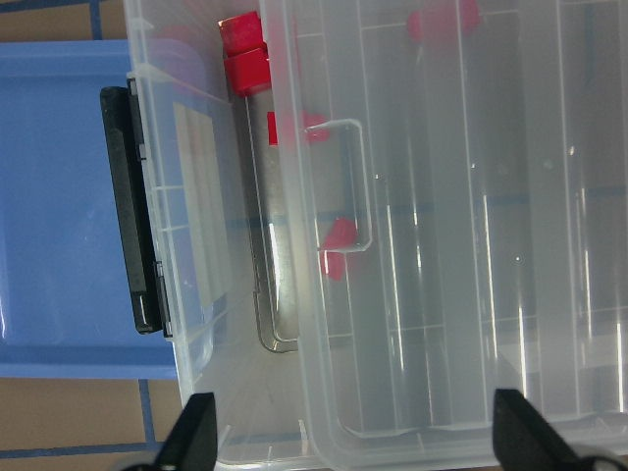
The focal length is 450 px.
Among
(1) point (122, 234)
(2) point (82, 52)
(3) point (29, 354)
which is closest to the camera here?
(1) point (122, 234)

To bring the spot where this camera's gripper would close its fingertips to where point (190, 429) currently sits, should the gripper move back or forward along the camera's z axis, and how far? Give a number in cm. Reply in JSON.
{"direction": "back", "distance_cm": 3.9}

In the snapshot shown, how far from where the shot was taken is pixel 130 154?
32.2 centimetres

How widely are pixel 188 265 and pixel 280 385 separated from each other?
0.222 meters

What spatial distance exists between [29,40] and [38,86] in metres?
0.047

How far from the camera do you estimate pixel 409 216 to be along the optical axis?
1.525ft

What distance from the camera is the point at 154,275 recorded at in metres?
0.316

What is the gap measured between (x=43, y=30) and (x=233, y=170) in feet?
0.796

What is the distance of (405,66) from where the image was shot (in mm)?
448

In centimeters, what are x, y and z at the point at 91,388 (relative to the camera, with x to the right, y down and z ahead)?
(-24.5, 16.4, 49.4)

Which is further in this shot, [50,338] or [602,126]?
[50,338]

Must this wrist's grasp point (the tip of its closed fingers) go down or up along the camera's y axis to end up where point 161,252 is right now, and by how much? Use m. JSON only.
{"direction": "up", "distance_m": 0.047}

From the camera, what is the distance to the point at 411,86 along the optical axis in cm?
45.0

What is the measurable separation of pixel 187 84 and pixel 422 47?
0.769 feet

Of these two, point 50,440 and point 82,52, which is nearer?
point 82,52

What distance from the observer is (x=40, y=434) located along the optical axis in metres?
0.503

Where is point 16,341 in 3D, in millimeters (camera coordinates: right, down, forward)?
(-325, 113, 490)

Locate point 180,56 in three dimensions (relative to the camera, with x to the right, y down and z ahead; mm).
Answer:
(-102, -135, 340)

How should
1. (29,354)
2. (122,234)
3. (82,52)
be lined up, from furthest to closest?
1. (29,354)
2. (82,52)
3. (122,234)

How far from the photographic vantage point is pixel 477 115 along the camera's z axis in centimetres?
45.2

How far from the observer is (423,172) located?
1.508 feet

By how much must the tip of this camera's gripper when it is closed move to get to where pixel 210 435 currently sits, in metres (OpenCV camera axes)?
(-0.045, 0.003, -0.020)

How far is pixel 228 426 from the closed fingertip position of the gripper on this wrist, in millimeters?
248

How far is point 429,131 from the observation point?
17.91 inches

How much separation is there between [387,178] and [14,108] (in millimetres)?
388

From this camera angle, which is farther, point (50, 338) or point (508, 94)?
point (50, 338)

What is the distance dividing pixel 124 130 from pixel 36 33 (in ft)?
0.793
